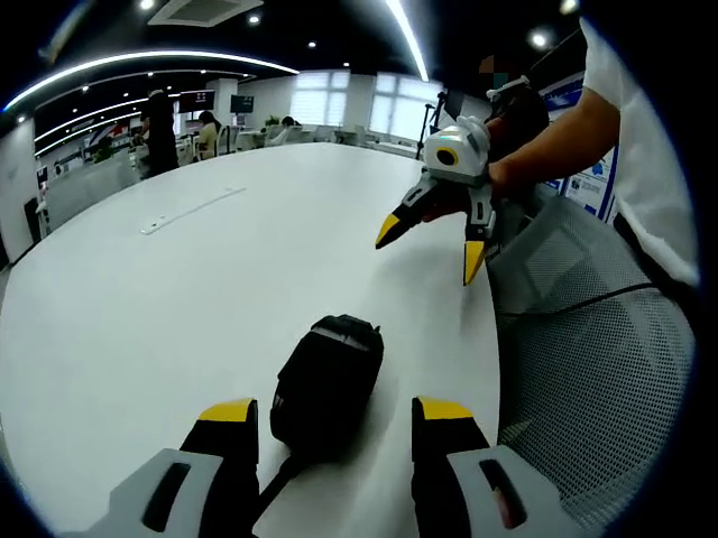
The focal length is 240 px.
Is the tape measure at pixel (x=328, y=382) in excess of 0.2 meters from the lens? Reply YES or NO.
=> NO
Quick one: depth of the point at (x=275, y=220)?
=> About 0.389 meters
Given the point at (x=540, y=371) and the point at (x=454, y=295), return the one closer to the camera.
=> The point at (x=540, y=371)
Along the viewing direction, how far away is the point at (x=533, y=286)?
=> About 0.271 meters
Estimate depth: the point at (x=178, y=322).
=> About 0.199 meters
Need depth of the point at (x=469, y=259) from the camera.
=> About 0.236 meters
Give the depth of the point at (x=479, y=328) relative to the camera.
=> About 0.245 meters
